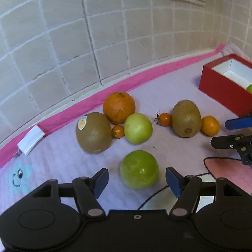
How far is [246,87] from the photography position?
312 mm

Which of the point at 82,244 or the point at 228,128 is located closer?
the point at 82,244

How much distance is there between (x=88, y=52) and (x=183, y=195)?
284mm

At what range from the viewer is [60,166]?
0.715 ft

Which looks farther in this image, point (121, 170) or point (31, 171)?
point (31, 171)

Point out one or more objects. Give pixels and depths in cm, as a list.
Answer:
- green apple [139, 169]: 16.2 cm
- pink-edged quilted mat [174, 81]: 32.9 cm

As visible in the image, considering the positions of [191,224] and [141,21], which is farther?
[141,21]

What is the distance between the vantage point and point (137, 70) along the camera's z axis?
0.349 metres

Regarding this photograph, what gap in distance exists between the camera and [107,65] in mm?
300

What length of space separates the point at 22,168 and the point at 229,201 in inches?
11.50

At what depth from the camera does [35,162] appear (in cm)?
22.0

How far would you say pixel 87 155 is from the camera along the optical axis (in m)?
0.229

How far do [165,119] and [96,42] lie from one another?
0.202m

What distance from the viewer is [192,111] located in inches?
8.31

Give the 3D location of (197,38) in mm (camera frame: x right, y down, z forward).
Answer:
(229, -299, 379)

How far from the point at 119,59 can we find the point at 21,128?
264 millimetres

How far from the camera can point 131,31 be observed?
270mm

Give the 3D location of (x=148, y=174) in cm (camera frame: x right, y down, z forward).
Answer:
(2.6, 5.8, 16.3)
